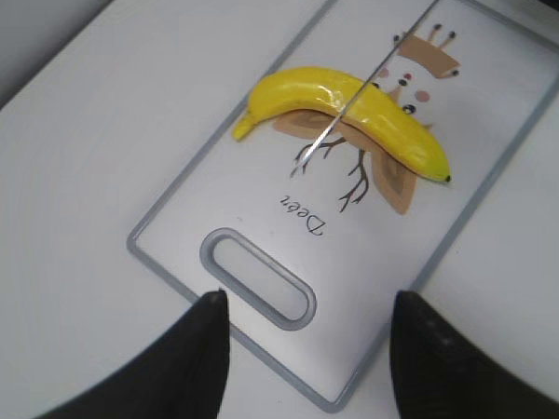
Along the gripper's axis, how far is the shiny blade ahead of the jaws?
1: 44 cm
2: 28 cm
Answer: 2
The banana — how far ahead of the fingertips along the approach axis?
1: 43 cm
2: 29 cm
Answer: 2
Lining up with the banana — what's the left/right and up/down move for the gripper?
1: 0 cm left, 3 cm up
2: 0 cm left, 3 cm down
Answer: 1
